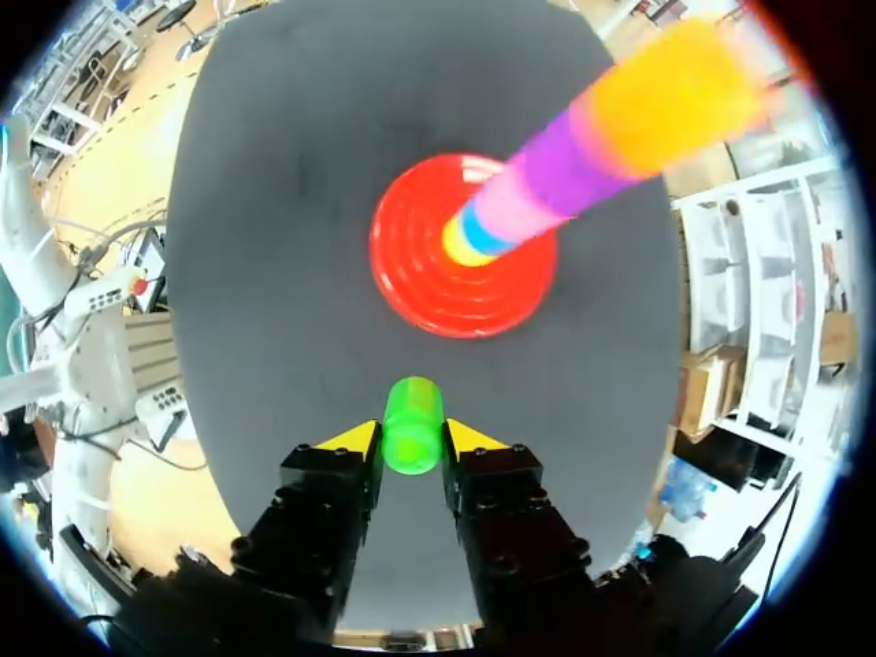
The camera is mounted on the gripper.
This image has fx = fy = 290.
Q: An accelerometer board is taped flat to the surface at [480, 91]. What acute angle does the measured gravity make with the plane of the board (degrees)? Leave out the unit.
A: 90
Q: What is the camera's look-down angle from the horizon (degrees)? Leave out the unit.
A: 80
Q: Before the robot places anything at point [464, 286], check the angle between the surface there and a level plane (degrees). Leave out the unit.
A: 2
